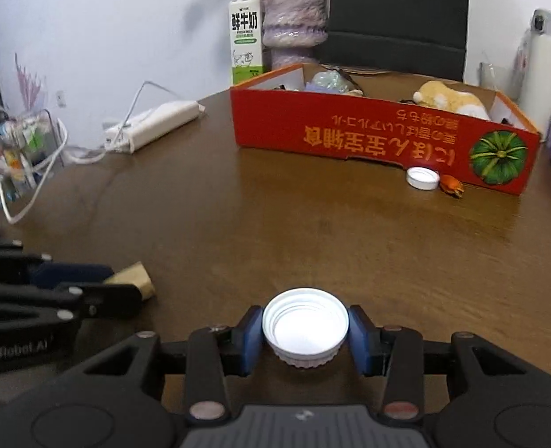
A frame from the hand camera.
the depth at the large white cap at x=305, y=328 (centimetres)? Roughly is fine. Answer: 12
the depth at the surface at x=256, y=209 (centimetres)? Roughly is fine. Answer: 26
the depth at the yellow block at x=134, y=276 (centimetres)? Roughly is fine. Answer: 18
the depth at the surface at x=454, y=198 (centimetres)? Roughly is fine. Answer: 26
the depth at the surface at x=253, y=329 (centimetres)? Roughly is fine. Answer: 11
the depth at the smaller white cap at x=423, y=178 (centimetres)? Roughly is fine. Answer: 27
